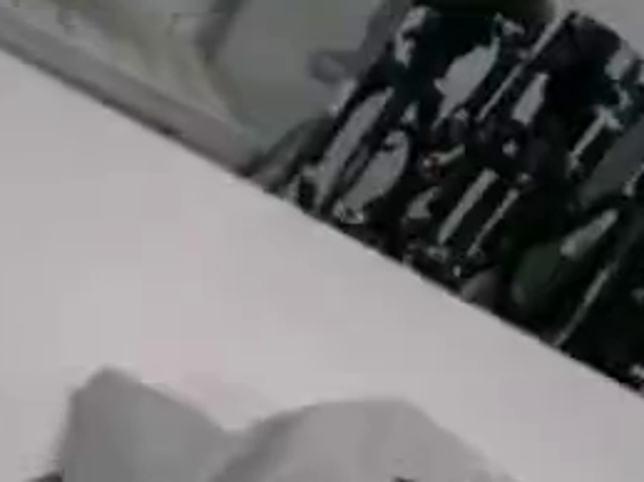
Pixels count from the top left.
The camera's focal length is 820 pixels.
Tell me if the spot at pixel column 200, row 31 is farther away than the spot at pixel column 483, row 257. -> no
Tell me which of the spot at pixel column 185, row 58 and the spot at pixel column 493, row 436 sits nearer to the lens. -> the spot at pixel column 493, row 436
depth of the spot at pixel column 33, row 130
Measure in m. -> 0.47 m
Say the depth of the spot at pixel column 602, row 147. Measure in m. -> 1.63 m
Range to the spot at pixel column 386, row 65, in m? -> 1.24 m
